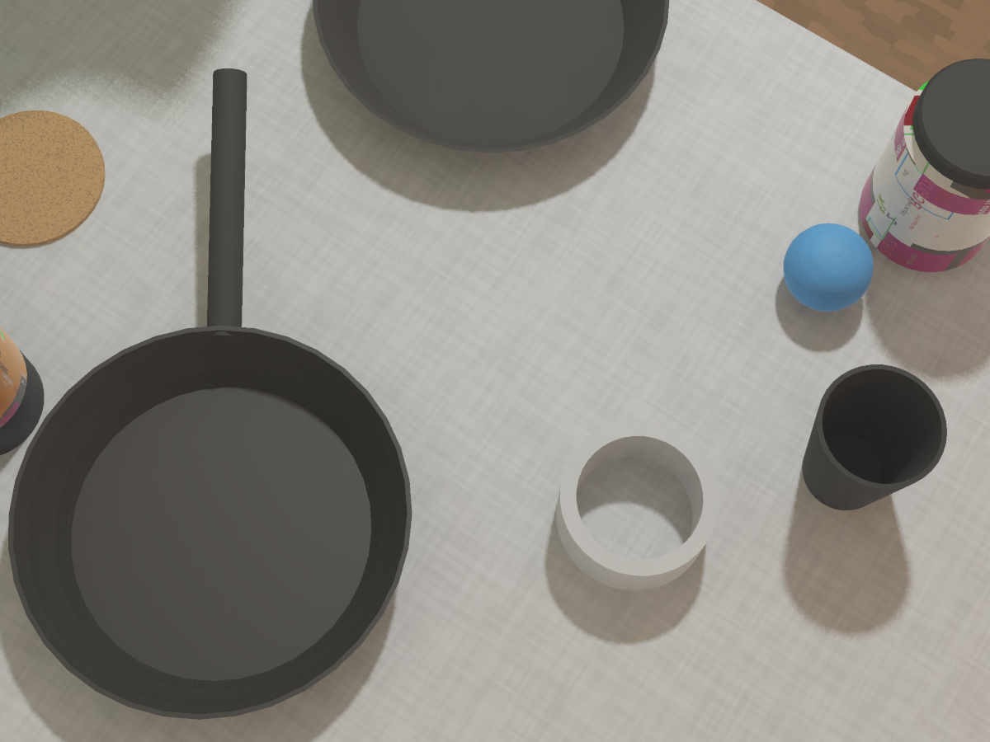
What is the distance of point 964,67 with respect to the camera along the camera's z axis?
911mm

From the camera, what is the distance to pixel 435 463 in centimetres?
97.4

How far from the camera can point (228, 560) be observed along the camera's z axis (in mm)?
949

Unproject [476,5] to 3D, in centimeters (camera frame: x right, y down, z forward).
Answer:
(-1.3, -25.6, 107.6)

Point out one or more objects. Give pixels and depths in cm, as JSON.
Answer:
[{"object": "ball", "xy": [827, 267], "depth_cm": 96.1}, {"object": "pan", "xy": [210, 500], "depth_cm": 96.0}]

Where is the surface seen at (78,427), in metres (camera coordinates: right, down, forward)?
(-0.257, 0.035, 0.951)

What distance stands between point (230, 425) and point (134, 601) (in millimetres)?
124

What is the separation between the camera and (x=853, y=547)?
959mm

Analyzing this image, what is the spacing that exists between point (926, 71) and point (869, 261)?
1250mm

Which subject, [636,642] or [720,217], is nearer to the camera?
[636,642]

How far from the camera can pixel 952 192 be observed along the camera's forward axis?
2.974 ft

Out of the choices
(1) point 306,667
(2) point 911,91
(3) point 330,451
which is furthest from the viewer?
(2) point 911,91

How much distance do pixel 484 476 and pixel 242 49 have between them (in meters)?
0.349

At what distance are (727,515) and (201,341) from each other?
346 mm

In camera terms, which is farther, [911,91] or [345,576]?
[911,91]

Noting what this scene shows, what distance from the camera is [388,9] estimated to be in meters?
1.074

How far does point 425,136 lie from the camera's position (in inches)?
39.41

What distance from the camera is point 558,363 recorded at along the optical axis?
996 mm
